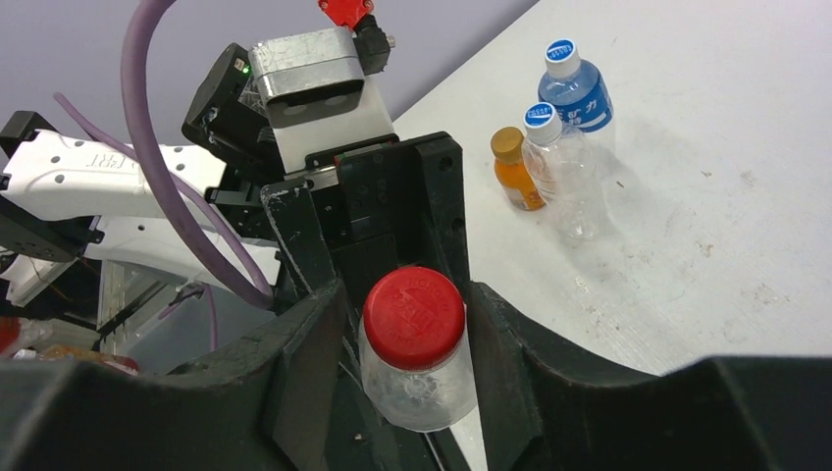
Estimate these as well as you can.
1. Which way, left or right, should the red cap at (414,309) be dragged across the image to reach the blue-labelled bottle at (573,88)?
Right
2. To bring the red cap at (414,309) to the blue-and-white bottle cap at (561,51), should the robot move it toward the left or the right side of the image?
Right
3. width of the red cap at (414,309) more than 4.4 centimetres? Reply YES or NO.
NO
